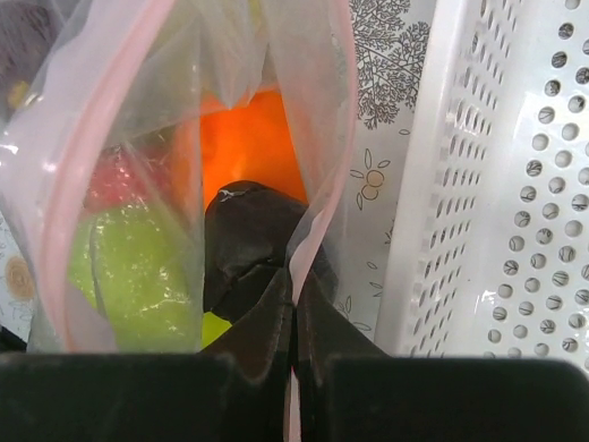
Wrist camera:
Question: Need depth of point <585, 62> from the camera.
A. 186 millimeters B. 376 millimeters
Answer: A

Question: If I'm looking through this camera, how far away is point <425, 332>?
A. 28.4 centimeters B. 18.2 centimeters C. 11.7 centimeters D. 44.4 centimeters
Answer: B

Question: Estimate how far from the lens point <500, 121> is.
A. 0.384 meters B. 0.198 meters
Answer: B

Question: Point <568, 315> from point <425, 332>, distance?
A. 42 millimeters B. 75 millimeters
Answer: B

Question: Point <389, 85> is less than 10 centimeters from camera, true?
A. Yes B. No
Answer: B

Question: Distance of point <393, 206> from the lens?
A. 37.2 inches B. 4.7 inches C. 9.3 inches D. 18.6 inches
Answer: C

